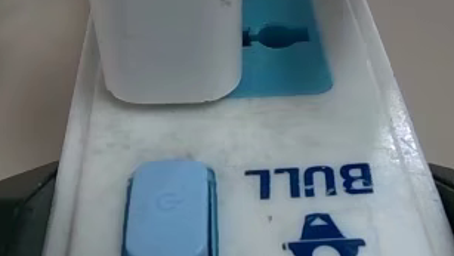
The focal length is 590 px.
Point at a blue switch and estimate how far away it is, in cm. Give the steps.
Position in the image: (167, 221)
Edge pixels: (124, 221), (215, 221)
Span in the image = 215 - 124 = 91 px
Real span ≈ 1.3 cm
Depth = focal length × real span / span in the image = 590 × 1.3 / 91 = 8.4 cm
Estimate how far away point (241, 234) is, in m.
0.082
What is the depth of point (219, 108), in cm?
9.9
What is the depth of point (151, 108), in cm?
10.0
